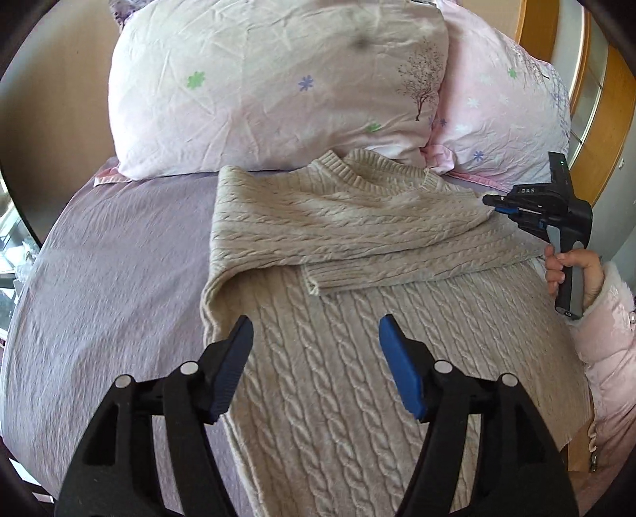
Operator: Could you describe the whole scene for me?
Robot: A beige cable-knit sweater is spread out with a sleeve folded across it, in front of pale pillows printed with small flowers and a tree. Two black gripper jaws, one with a blue inner pad, reach in from the bottom edge. On the right, a hand in a pink sleeve holds another black gripper device.
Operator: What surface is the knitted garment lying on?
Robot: It is lying on a bed with a light purple sheet.
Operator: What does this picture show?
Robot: It shows a beige knitted sweater being folded, with black grippers around it and pillows behind it.
Operator: Which object lies further away from the lens, pixel (377,57) or pixel (381,432)?
Robot: Pixel (377,57)
Operator: How far does the lilac bed sheet seen at (111,278) lie from the point of view of this shot (cm)?
Robot: 18.1 cm
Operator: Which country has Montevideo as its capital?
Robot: Uruguay
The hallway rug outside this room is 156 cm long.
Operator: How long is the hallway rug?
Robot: 156 cm
Operator: Let me know the depth of pixel (273,179). In cm, please.
Robot: 29.6 cm
